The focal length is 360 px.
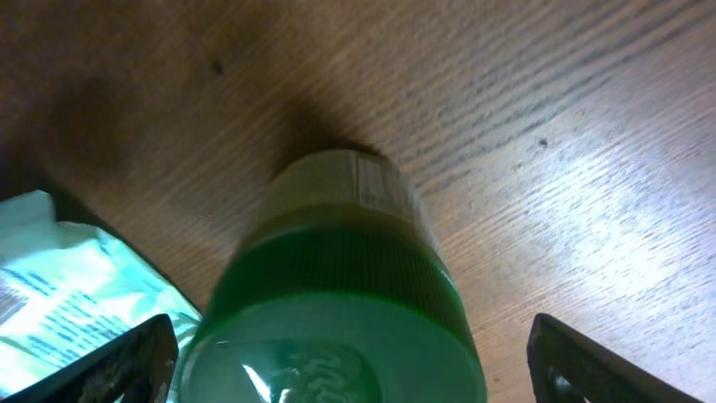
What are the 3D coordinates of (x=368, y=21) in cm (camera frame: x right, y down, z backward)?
(0.5, -5.9, -12.0)

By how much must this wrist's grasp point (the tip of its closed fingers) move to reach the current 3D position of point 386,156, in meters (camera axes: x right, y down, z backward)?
(0.012, -0.052, -0.044)

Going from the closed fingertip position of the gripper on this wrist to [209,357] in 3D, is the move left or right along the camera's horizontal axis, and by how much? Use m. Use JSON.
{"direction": "left", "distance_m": 0.028}

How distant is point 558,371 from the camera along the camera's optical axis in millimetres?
81

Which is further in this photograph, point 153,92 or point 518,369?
point 518,369

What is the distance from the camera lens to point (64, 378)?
0.063 meters

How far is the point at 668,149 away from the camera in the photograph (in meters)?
0.138

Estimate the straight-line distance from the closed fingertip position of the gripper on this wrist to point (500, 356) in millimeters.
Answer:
126

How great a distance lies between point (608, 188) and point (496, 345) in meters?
0.092

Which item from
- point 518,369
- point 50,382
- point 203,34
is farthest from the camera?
point 518,369

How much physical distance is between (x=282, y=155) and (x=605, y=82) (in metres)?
0.120

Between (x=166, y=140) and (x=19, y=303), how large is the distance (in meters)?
0.074

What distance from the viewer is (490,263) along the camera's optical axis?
16.1 cm

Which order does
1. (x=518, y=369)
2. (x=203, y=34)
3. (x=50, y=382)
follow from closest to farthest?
(x=50, y=382)
(x=203, y=34)
(x=518, y=369)

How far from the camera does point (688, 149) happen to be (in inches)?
5.43

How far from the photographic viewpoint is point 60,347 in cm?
13.6

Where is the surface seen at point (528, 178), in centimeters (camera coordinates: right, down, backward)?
(6.9, -0.9, -14.3)

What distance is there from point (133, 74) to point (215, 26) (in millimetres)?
35

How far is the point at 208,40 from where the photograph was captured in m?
0.122

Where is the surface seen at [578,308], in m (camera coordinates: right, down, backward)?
(0.107, 0.051, -0.171)

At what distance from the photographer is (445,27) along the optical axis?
120 millimetres

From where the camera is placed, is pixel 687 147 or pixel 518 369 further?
pixel 518 369

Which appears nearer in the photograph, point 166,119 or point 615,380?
point 615,380

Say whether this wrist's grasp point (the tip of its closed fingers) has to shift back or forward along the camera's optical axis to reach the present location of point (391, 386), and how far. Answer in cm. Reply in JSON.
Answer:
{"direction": "back", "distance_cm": 2.2}

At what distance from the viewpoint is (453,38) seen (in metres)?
0.122

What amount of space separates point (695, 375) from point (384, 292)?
0.228m

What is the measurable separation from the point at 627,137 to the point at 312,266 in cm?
13.5
